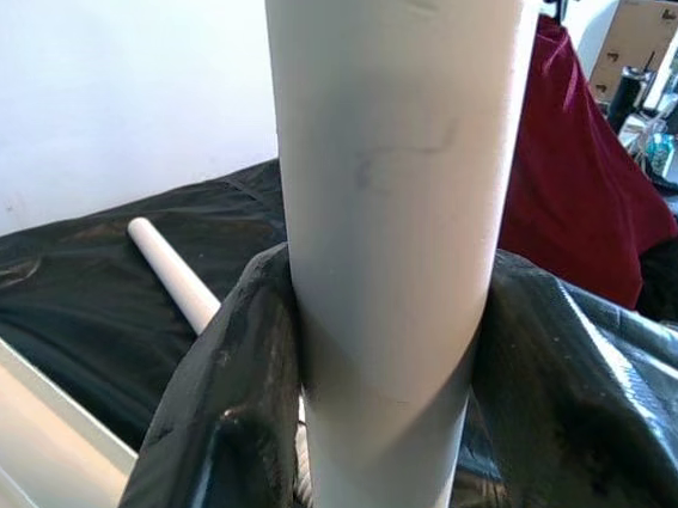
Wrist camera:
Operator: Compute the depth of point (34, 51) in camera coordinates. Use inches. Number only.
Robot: 23.0
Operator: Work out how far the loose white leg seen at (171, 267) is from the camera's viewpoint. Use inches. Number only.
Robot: 21.4
